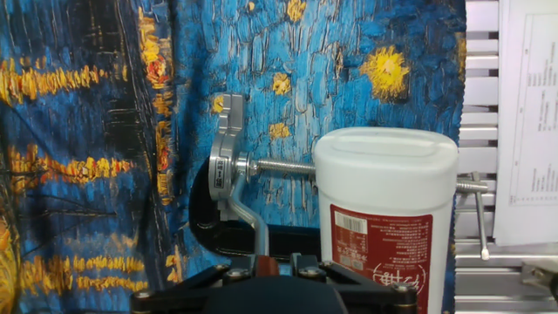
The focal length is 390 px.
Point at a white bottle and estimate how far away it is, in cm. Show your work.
Pixel: (386, 168)
Edges: (320, 210), (449, 225)
Size in the image = √((449 − 320)² + (225 − 210)²) = 130 px
Physical size ≈ 11.8 cm
Depth = focal length × physical size ÷ size in the image = 390 × 11.8 ÷ 130 = 35.4 cm
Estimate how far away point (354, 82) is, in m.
0.44
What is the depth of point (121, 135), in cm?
47.2
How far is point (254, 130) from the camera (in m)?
0.46
